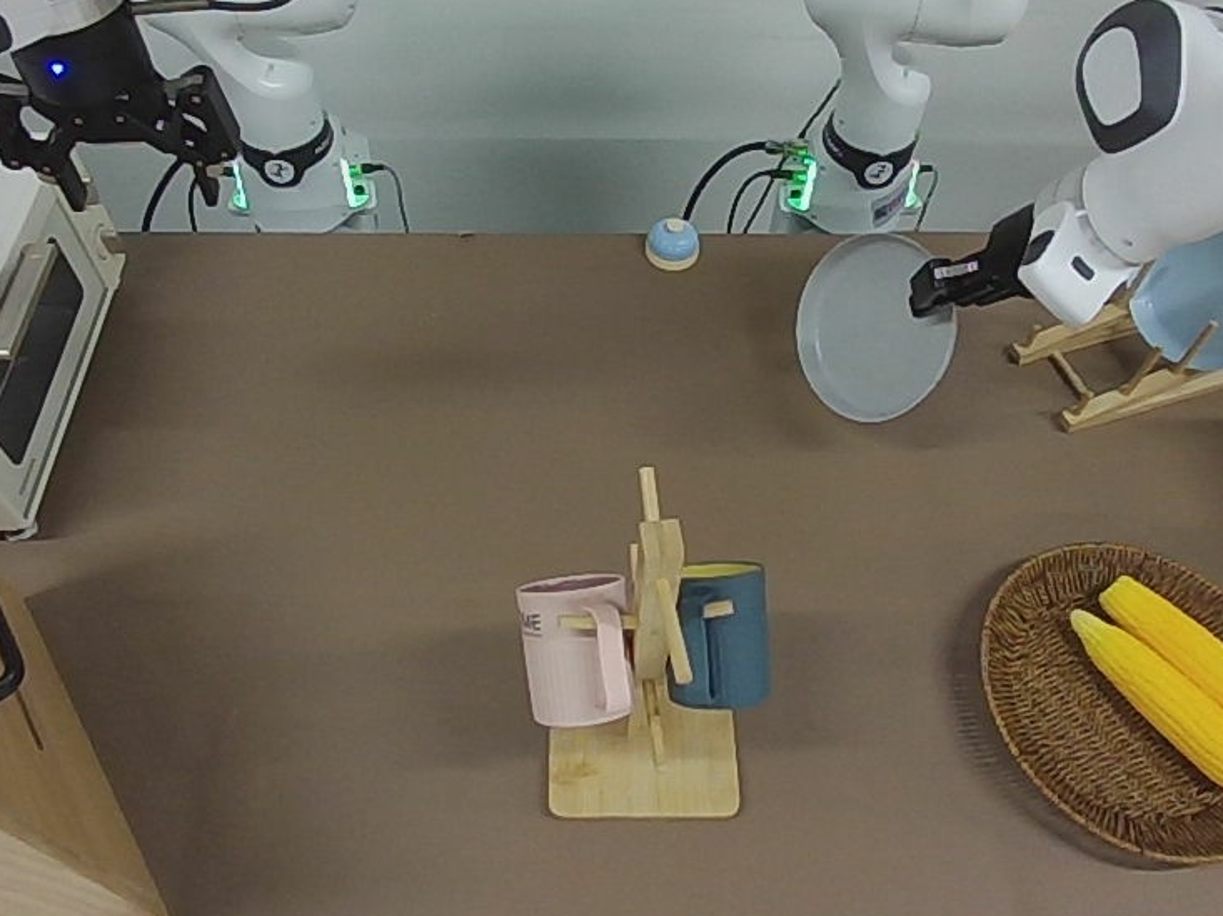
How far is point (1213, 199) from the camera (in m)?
0.695
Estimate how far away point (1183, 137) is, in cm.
70.0
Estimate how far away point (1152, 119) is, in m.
0.713
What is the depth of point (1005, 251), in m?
0.843
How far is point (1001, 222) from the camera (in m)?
0.858
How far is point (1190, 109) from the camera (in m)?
0.700
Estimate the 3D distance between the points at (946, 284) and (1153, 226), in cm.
18.4
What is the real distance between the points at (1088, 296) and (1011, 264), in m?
0.078
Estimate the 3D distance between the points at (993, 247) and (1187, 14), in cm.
21.4
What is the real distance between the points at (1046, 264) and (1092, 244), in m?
0.039
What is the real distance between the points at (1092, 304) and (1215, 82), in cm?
17.1
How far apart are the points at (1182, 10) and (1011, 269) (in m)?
0.218
